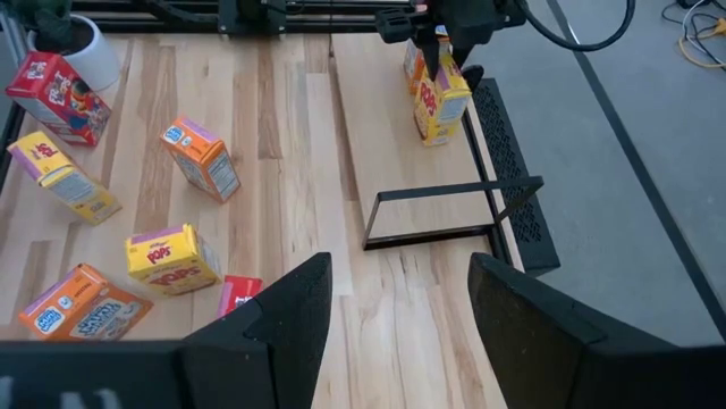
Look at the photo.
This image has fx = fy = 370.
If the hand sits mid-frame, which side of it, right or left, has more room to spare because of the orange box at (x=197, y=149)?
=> right
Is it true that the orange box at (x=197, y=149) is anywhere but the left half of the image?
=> no
